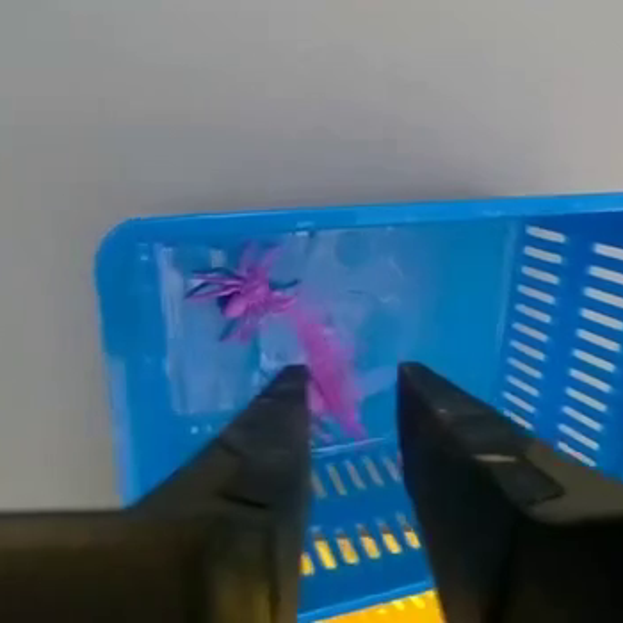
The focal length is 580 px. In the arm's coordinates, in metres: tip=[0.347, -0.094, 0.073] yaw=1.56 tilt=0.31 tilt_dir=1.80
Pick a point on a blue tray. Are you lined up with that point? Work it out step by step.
Blue tray: at (513, 291)
Spot straight below the gripper: (255, 293)
Offset right in the picture ≈ 0.094 m
Offset up in the picture ≈ -0.006 m
Picture right, in the arm's axes = (cos(yaw), sin(yaw)) = (cos(1.56), sin(1.56)) = (0.011, 1.000)
Picture up, in the arm's axes = (-sin(yaw), cos(yaw)) = (-1.000, 0.011)
Move = offset right · picture right + offset up · picture up = 0.094 · (0.011, 1.000) + (-0.006) · (-1.000, 0.011) = (0.007, 0.094) m
Target = tip + move = (0.347, -0.094) + (0.007, 0.094) = (0.354, 0.000) m
Distance to move = √(0.007² + 0.094²) = 0.094 m
Lined up (within 0.02 m)? 0.094 ≥ 0.02, so no
